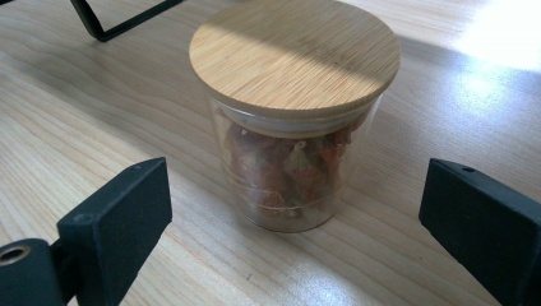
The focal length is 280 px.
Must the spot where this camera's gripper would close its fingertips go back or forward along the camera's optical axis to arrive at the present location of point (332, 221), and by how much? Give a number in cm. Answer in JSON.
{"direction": "forward", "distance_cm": 3.3}

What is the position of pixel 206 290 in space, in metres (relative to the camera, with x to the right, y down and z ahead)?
(-0.029, 0.062, 0.125)

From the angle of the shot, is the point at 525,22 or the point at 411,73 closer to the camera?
the point at 411,73

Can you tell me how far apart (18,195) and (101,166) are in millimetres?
45

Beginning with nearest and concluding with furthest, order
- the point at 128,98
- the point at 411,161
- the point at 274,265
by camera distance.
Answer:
the point at 274,265
the point at 411,161
the point at 128,98

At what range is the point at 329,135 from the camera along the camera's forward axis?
91mm

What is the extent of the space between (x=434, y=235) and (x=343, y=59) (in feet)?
0.209

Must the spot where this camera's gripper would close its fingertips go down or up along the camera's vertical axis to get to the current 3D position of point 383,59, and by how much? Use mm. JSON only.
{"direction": "up", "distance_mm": 36}

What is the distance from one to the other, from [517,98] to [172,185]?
250mm

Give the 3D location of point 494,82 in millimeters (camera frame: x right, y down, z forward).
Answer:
(176, -56, 217)

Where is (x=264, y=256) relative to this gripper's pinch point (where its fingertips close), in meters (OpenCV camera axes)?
(-0.012, 0.044, 0.022)

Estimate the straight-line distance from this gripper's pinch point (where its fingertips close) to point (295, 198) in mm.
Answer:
14

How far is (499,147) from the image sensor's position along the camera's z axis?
175 mm

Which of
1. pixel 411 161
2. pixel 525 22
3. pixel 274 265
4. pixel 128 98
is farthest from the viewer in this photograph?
pixel 525 22

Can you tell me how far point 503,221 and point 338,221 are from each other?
3.34 inches

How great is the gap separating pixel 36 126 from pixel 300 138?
0.203 meters

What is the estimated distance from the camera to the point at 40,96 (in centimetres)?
21.6

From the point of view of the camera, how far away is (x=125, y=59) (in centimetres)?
24.8

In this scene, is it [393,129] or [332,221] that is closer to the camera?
[332,221]

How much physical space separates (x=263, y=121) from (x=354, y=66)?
0.108ft

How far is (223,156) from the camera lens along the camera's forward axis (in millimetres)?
118

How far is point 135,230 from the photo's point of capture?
73 millimetres

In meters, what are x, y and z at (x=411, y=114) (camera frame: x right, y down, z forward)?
(0.100, -0.028, 0.196)

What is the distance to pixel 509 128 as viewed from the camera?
0.609 feet

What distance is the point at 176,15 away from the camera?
305mm

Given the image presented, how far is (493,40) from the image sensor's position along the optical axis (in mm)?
258

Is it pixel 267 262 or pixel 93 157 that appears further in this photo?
pixel 93 157
